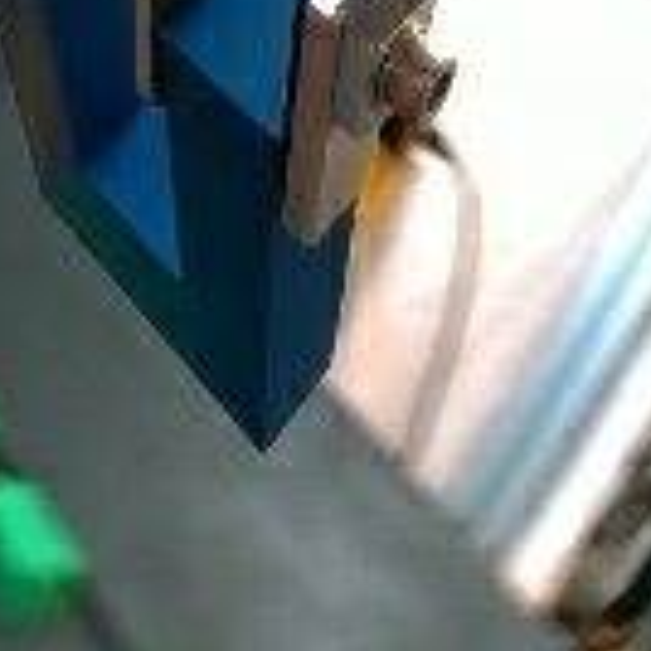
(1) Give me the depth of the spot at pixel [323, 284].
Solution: 7.0 in
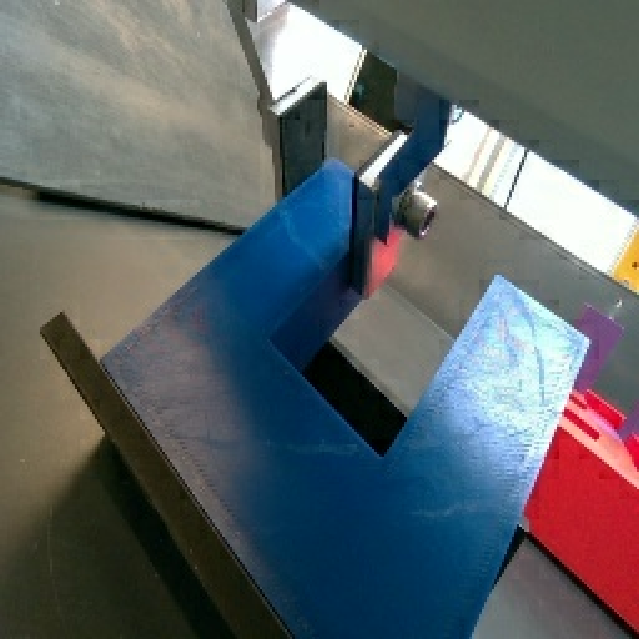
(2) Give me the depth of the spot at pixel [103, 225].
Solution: 9.7 in
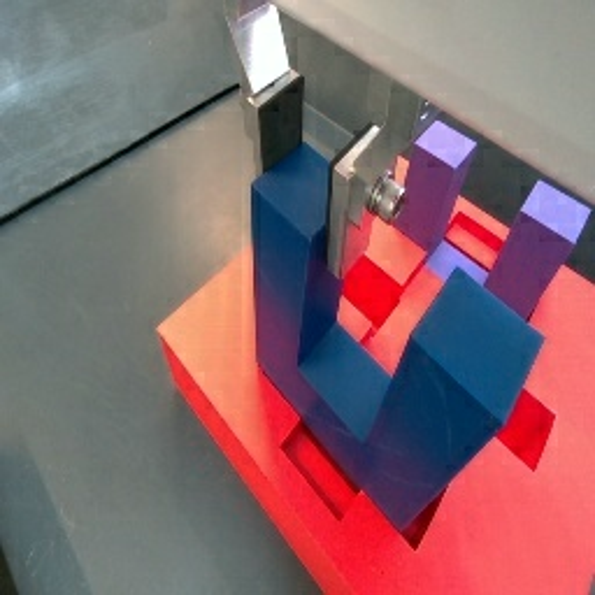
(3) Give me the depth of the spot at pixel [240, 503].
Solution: 8.9 in
